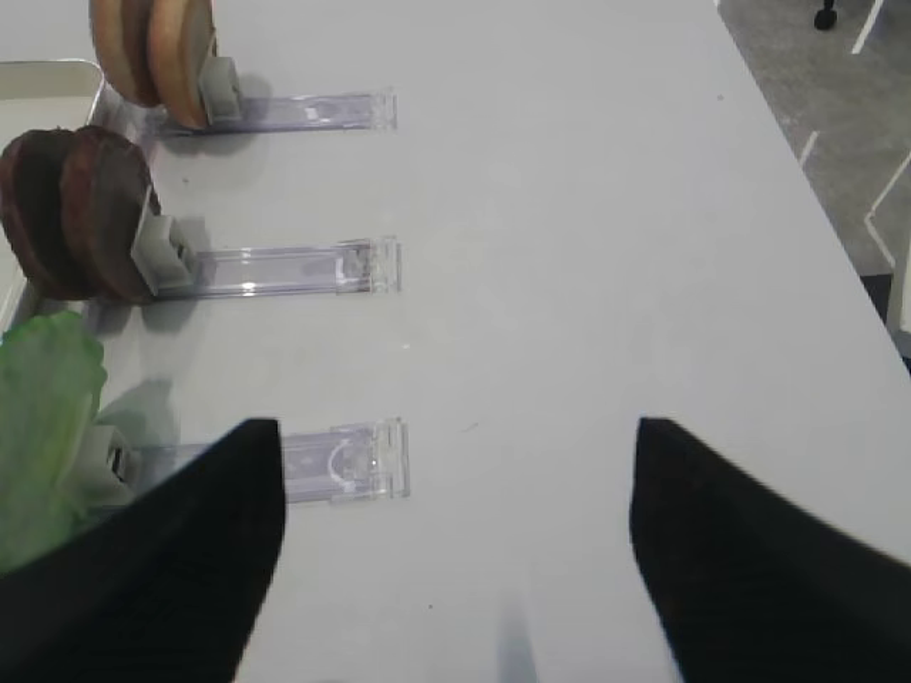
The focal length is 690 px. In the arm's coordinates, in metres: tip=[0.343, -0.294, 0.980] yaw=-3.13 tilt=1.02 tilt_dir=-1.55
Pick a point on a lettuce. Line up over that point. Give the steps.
Lettuce: pixel (43, 411)
Spot straight below the gripper: (461, 681)
Offset right in the picture ≈ -0.160 m
Offset up in the picture ≈ 0.080 m
Picture right, in the arm's axes = (cos(yaw), sin(yaw)) = (cos(-3.13), sin(-3.13)) = (-1.000, -0.012)
Picture up, in the arm's axes = (-sin(yaw), cos(yaw)) = (0.012, -1.000)
Move = offset right × picture right + offset up × picture up = -0.160 × (-1.000, -0.012) + 0.080 × (0.012, -1.000) = (0.161, -0.078) m
Goal = tip + move = (0.343, -0.294) + (0.161, -0.078) = (0.504, -0.372) m
Length of the move = √(0.161² + (-0.078)²) = 0.179 m
Lined up before the move (within 0.02 m)? 0.179 ≥ 0.02, so no
